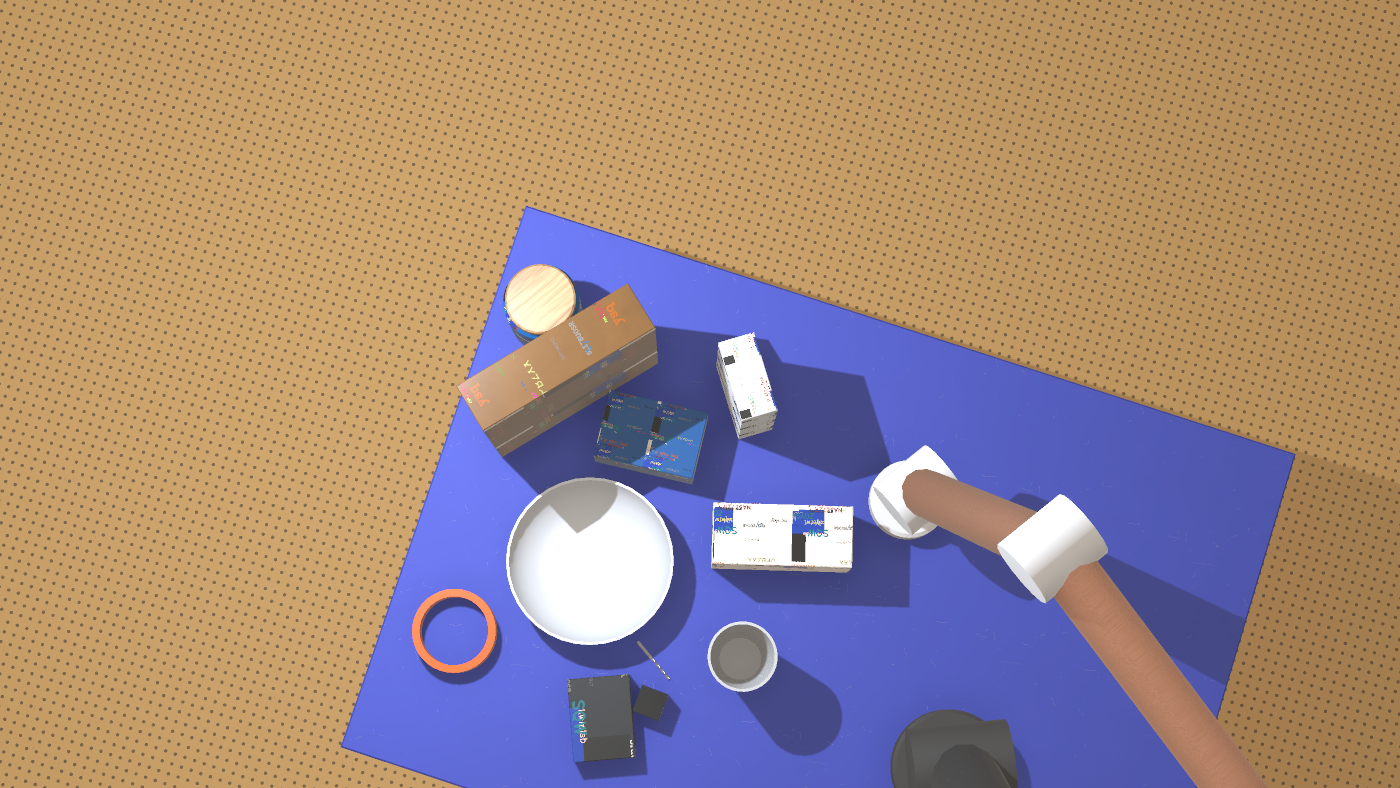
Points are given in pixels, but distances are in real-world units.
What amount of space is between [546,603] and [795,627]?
0.28 m

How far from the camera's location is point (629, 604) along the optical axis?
2.73 metres

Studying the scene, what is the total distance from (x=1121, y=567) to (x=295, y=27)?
1.44 meters

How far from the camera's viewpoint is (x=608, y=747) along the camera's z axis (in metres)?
2.69

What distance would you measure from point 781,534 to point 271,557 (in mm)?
969

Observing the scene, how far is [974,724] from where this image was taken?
2.59 meters

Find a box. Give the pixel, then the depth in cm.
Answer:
(601,718), 269.7 cm

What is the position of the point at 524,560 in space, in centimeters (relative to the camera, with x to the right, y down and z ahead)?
(-19.5, 18.5, 272.8)

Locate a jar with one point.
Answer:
(539, 300)

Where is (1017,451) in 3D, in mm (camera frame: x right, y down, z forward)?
(359, 65, 2769)

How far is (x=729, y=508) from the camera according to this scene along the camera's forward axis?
2667 mm

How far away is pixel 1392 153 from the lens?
3437 millimetres

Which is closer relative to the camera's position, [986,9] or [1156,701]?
[1156,701]

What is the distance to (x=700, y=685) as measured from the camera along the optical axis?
8.966ft

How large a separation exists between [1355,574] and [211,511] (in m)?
1.57

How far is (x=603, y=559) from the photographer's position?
9.010 feet

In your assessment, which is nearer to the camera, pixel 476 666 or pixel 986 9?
pixel 476 666

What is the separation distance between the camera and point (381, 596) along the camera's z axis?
3349 millimetres
